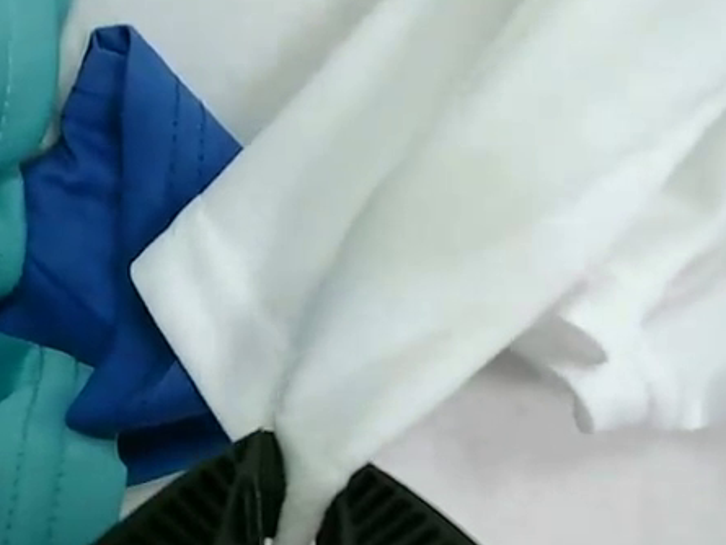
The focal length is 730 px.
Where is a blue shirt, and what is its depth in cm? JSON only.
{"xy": [136, 208], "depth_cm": 15.1}
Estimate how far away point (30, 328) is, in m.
0.163
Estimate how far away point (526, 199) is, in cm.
13.1
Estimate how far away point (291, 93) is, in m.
0.160
